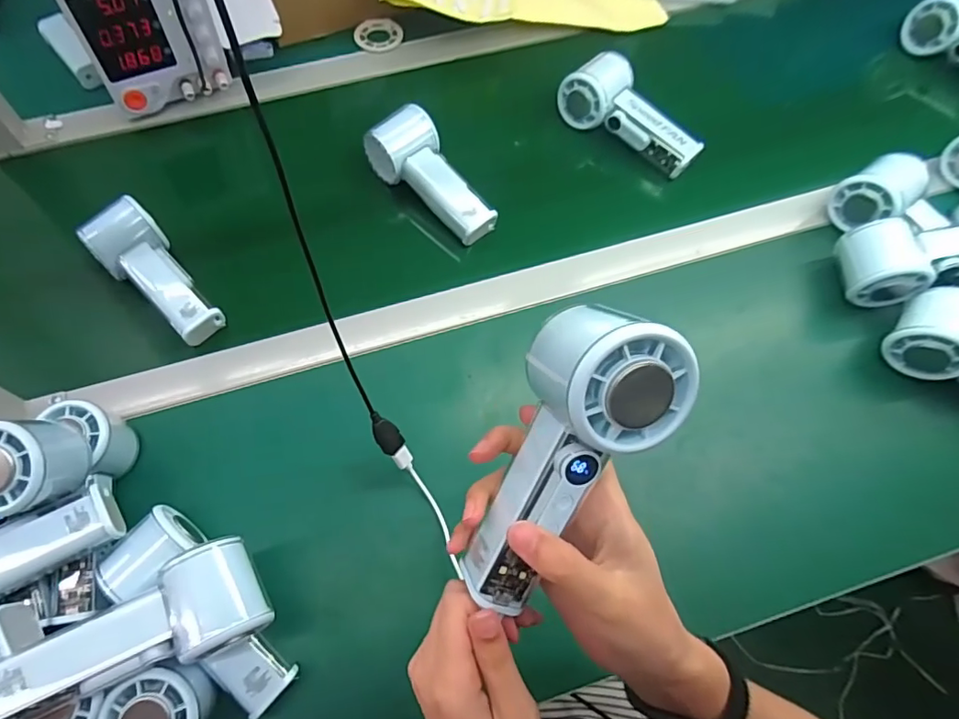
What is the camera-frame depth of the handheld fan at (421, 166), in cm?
51.7
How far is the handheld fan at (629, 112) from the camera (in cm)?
55.1
